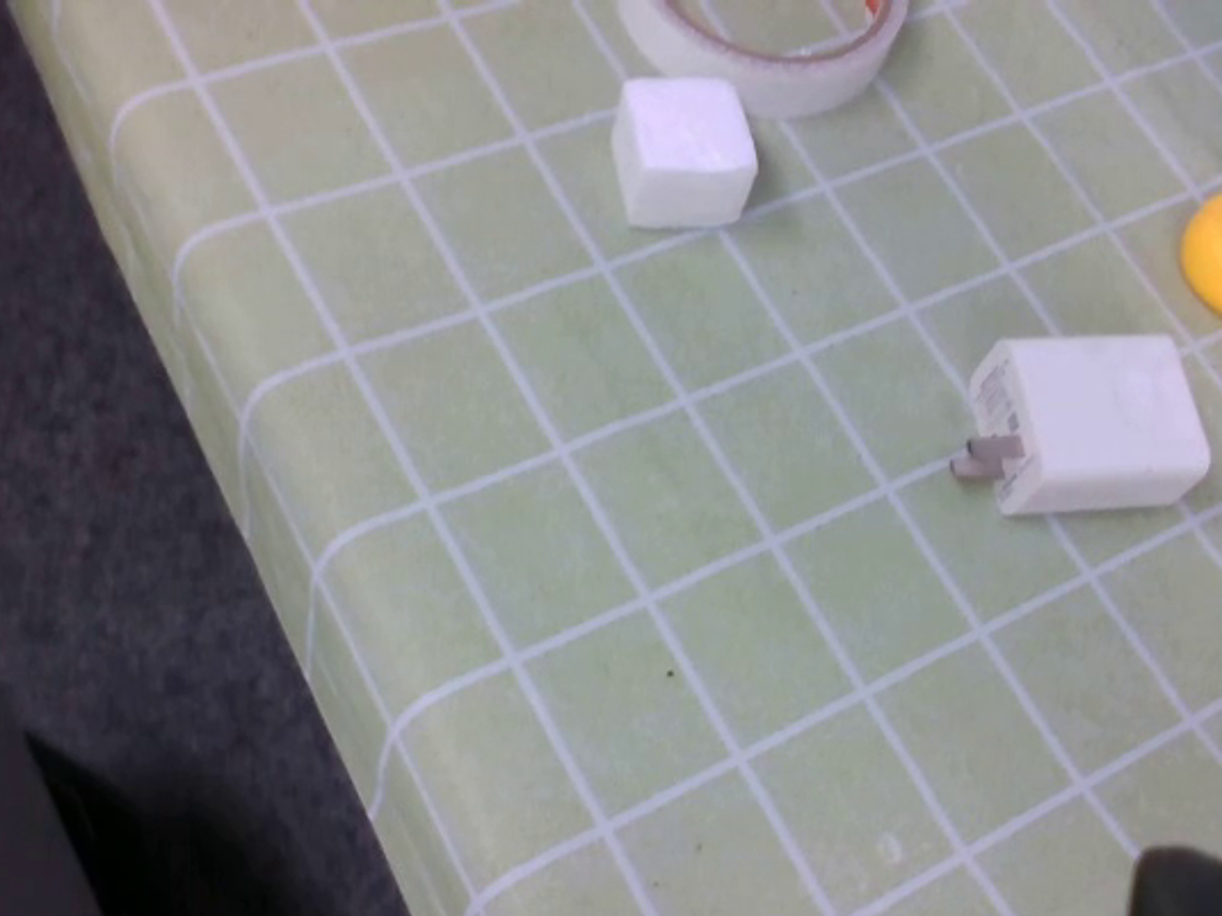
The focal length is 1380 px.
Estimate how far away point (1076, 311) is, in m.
0.42
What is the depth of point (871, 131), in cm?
43.1
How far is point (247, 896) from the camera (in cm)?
79.7
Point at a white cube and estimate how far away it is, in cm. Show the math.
Pixel: (684, 151)
Opposite edges: (685, 78), (685, 227)
Span in the image = 227 - 78 = 149 px
Actual span ≈ 4.0 cm
Distance = focal length * actual span / span in the image = 1380 * 4.0 / 149 = 37.0 cm
